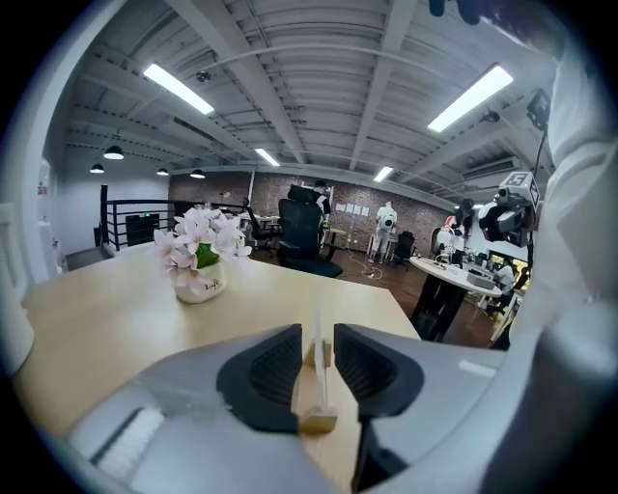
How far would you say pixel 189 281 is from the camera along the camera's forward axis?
0.20m

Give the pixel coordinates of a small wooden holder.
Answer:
(316, 421)

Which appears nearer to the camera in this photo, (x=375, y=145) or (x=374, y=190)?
(x=375, y=145)

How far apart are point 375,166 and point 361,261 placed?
2735mm

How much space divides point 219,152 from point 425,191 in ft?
21.64

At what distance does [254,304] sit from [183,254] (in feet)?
0.61

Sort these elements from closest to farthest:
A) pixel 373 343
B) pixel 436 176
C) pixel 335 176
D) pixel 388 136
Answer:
1. pixel 373 343
2. pixel 388 136
3. pixel 436 176
4. pixel 335 176

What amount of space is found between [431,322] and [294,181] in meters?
4.78

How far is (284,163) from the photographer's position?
13.531ft

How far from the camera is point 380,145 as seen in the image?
256.5 cm

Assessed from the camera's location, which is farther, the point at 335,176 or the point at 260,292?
the point at 335,176

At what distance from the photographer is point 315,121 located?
2325mm

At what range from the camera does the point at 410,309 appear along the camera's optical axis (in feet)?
5.62

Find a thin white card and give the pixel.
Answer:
[322, 381]

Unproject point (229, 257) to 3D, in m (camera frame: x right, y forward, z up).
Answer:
(-0.155, 0.255, -0.015)

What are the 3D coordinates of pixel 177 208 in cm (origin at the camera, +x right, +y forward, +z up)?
(-243.6, 204.5, 73.8)

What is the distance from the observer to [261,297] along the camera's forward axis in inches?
13.53

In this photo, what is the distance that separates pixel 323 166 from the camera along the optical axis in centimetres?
402.2

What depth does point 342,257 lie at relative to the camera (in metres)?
3.78
